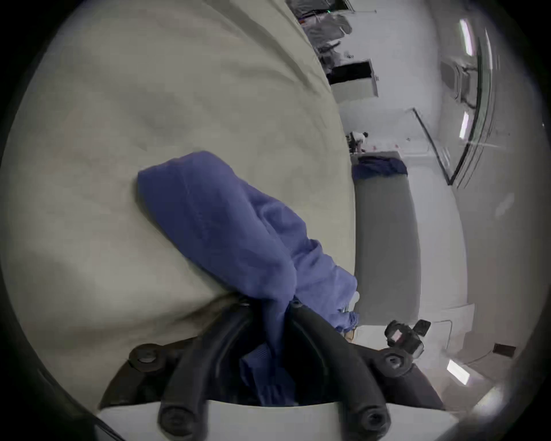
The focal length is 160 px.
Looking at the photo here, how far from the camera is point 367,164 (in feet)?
3.894

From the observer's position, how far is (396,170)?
3.531 feet

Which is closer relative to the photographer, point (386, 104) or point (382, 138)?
point (386, 104)

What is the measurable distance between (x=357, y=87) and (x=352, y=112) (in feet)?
4.210

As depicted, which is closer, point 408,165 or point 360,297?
point 360,297

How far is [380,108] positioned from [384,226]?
296.51 inches

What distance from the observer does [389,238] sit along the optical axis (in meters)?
0.971

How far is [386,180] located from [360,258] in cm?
69.5

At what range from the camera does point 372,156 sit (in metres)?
1.220

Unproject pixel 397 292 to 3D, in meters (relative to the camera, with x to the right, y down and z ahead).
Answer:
(0.792, 0.461, 0.804)

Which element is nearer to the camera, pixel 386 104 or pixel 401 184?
pixel 401 184

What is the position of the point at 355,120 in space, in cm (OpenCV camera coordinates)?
(375.1, -474.0, 611.7)

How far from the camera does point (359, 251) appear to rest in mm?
1045

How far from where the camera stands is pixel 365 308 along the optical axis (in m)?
0.864

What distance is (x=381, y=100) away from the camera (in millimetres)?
4742

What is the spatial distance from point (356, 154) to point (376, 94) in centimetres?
664.4

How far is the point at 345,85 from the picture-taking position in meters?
4.707
